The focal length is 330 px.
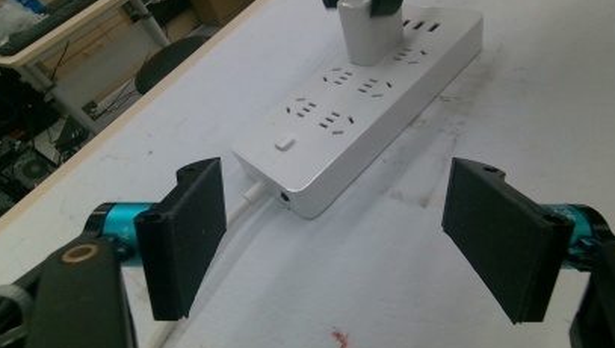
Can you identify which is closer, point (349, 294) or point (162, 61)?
point (349, 294)

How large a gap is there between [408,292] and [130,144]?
12.91 inches

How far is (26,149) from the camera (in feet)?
4.289

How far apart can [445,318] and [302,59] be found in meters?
0.292

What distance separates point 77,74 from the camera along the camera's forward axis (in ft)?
5.113

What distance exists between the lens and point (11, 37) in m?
1.192

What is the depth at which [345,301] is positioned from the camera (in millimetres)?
176

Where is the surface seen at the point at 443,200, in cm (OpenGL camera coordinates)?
(8.2, -1.6, -19.7)

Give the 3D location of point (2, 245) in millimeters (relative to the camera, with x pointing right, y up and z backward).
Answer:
(-294, -69, -312)

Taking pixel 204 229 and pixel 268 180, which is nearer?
pixel 204 229

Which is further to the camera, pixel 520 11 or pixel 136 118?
pixel 136 118

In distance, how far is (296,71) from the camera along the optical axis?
349 mm

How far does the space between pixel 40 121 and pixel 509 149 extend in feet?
8.742

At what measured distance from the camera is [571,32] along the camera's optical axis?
257mm

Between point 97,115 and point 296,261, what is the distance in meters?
2.345

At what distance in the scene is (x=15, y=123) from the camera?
6.571ft

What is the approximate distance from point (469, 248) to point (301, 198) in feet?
0.389

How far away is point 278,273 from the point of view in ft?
0.655

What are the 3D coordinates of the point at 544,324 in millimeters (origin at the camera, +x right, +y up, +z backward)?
(104, -66, -143)

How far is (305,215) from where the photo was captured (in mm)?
215

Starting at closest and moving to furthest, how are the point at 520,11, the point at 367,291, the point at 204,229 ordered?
the point at 204,229 < the point at 367,291 < the point at 520,11

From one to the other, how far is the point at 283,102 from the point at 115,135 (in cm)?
24.2

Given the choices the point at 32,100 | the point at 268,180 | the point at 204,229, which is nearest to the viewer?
the point at 204,229
